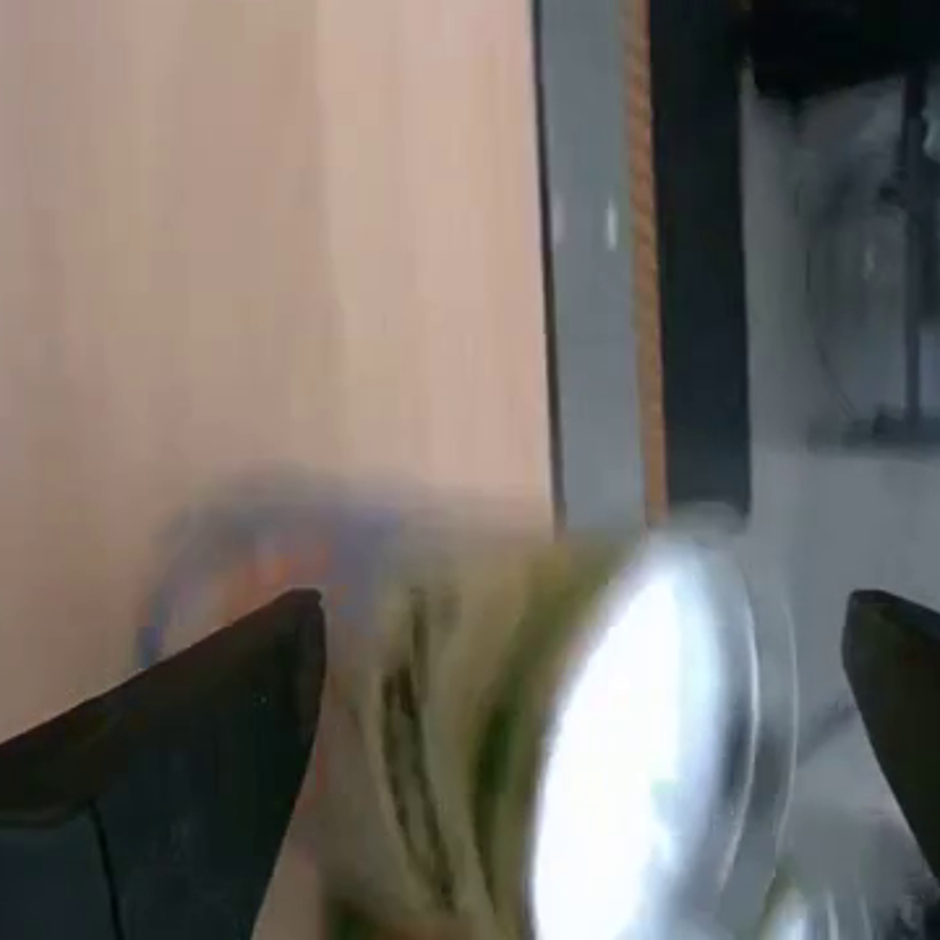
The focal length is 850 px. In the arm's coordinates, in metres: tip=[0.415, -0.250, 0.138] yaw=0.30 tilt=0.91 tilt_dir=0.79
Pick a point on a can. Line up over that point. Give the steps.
Can: pixel (552, 782)
Going straight down, the gripper lands at: (592, 617)
Error right in the image ~ -0.007 m
Error up in the image ~ -0.020 m
Image right, in the arm's axes = (cos(yaw), sin(yaw)) = (cos(0.30), sin(0.30)) = (0.955, 0.296)
Image up, in the arm's axes = (-sin(yaw), cos(yaw)) = (-0.296, 0.955)
Move = error right * image right + error up * image up = -0.007 * (0.955, 0.296) + (-0.020) * (-0.296, 0.955) = (-0.001, -0.021) m
Goal = tip + move = (0.415, -0.250) + (-0.001, -0.021) = (0.414, -0.271) m
Length of the move = sqrt((-0.001)**2 + (-0.021)**2) = 0.021 m
Lined up before the move (within 0.02 m)? 0.021 >= 0.02, so no
